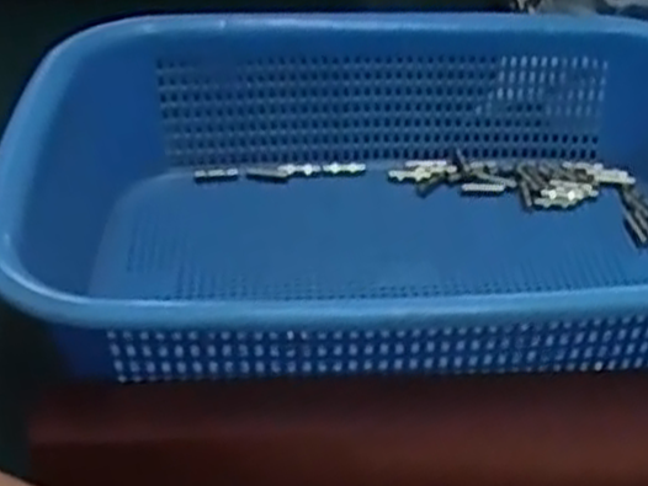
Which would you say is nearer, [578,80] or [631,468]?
[631,468]

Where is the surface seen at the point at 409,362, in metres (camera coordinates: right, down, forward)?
(0.027, 0.038, 0.302)

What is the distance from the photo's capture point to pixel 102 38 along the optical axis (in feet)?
1.38

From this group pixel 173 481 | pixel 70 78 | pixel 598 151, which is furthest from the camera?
pixel 598 151

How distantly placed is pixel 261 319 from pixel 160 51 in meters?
0.20

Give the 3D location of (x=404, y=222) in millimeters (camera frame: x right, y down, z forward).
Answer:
(38, -10, 450)

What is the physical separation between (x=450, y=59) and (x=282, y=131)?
0.09 m

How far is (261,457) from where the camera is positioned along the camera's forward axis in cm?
28.7

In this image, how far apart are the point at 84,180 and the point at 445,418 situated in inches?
8.21

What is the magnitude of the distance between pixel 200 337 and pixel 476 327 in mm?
84

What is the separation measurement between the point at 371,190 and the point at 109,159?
119 millimetres

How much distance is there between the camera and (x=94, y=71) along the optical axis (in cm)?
42.6

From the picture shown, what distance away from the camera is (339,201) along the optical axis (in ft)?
1.51

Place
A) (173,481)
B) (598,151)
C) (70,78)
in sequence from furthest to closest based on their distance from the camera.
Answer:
(598,151), (70,78), (173,481)

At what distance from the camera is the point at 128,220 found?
0.44 meters

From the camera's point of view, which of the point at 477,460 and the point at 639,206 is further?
the point at 639,206

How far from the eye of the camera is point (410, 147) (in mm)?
467

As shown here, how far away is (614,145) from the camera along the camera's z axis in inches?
18.12

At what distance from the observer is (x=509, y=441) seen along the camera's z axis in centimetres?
29.8

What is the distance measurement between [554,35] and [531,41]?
0.036 feet

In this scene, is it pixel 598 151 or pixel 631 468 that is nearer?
pixel 631 468

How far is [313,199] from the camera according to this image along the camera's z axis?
1.515ft

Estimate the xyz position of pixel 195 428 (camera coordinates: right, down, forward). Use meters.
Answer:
(-0.038, 0.055, 0.282)
